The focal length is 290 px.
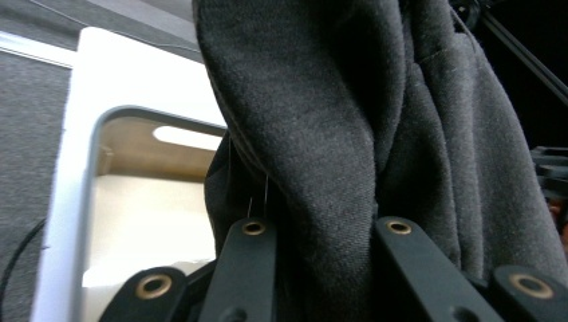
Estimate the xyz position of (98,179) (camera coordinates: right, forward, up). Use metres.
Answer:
(-0.188, 0.293, -0.018)

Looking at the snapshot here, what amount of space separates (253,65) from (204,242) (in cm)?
29.2

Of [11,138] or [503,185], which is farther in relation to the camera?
[11,138]

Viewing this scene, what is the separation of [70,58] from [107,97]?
0.997 m

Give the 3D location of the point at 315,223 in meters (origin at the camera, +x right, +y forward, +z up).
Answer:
(0.007, 0.069, -0.015)

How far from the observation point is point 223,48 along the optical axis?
0.067 meters

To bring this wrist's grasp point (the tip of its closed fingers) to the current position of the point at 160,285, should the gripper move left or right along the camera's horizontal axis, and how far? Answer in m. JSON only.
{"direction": "left", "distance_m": 0.035}

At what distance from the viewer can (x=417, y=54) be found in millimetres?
89

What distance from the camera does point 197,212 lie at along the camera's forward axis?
341 millimetres

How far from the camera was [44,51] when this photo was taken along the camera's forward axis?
1.052 metres

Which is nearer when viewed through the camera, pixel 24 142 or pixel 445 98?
pixel 445 98

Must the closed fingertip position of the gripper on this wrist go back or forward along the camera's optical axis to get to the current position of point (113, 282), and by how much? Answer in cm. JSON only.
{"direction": "forward", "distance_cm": 14.1}

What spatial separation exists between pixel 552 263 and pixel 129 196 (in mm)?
326

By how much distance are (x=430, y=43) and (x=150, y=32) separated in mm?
1748

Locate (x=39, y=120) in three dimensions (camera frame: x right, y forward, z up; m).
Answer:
(-0.769, 0.907, 0.130)

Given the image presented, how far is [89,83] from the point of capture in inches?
13.93

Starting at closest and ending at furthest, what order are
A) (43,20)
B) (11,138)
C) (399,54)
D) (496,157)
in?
1. (399,54)
2. (496,157)
3. (11,138)
4. (43,20)

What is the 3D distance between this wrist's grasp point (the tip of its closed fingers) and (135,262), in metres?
0.236

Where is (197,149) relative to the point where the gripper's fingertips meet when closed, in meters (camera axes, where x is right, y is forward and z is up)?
(-0.107, 0.214, 0.021)

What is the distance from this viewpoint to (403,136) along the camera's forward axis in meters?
0.087

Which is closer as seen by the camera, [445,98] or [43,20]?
[445,98]

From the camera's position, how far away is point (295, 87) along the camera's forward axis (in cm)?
7.1

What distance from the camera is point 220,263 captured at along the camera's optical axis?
61mm

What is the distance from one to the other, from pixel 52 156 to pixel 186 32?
1.144 m

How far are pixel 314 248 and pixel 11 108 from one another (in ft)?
3.876

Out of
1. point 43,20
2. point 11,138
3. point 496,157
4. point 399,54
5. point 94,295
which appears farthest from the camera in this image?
point 43,20

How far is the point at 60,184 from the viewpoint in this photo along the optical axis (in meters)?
0.270
